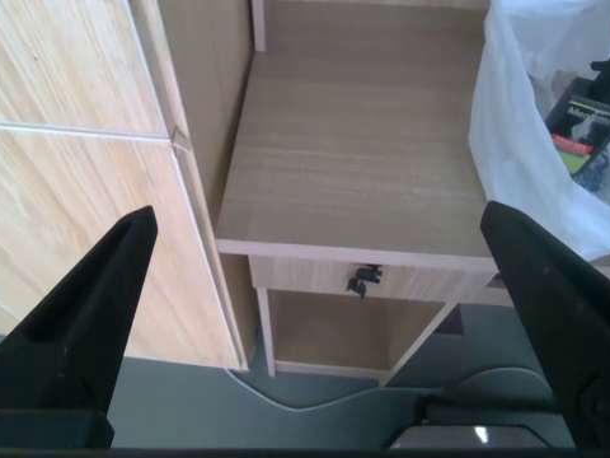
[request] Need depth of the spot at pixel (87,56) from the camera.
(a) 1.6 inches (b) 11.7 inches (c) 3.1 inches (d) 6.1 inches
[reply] (b)
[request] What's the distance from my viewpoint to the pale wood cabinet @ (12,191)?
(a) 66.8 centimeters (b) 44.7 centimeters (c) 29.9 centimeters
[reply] (b)
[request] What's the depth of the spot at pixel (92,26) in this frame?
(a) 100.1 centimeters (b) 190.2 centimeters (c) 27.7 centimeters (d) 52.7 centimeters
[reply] (c)
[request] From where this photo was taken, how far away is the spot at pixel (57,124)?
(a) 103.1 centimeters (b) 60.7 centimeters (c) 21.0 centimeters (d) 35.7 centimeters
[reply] (d)
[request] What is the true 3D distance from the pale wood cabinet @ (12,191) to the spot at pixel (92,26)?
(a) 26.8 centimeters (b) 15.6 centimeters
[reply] (a)
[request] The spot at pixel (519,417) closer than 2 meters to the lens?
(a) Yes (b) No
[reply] (a)
